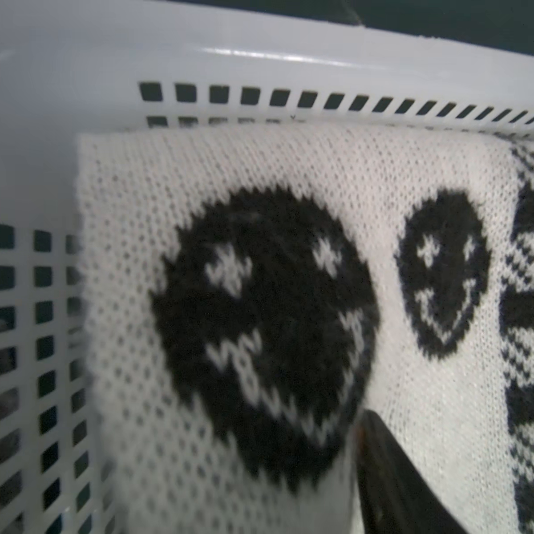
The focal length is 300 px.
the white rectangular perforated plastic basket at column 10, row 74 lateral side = left
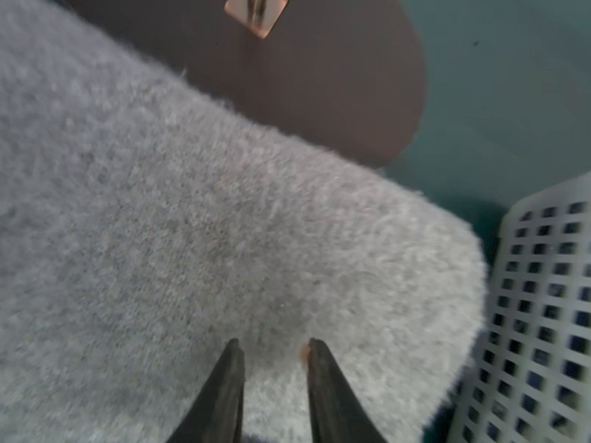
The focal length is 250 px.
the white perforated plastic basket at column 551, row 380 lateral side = right
